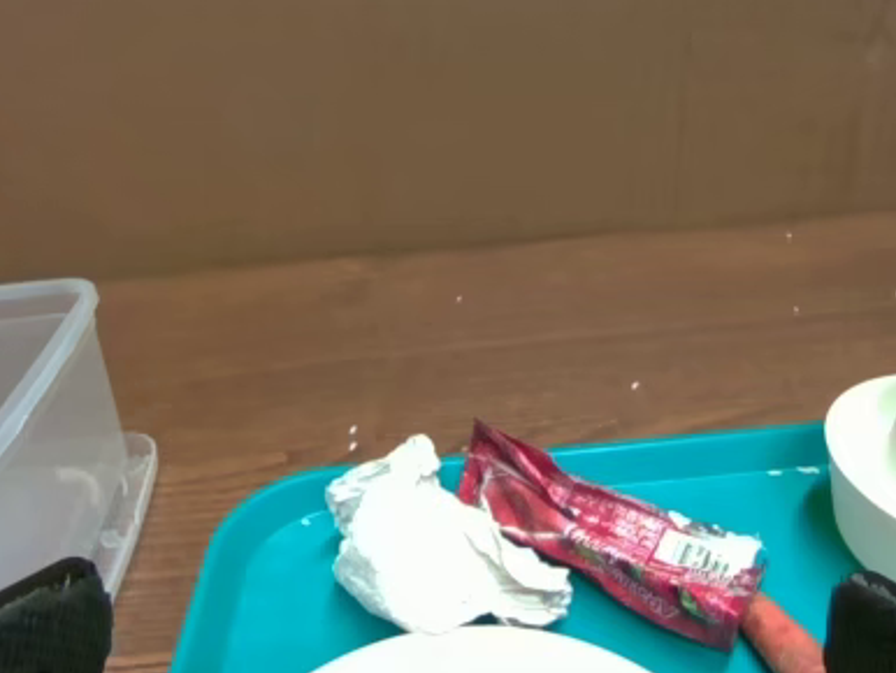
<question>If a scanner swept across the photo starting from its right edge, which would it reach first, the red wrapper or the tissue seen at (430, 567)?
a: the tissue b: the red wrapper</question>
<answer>b</answer>
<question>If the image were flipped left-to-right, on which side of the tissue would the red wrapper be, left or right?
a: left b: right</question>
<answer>a</answer>
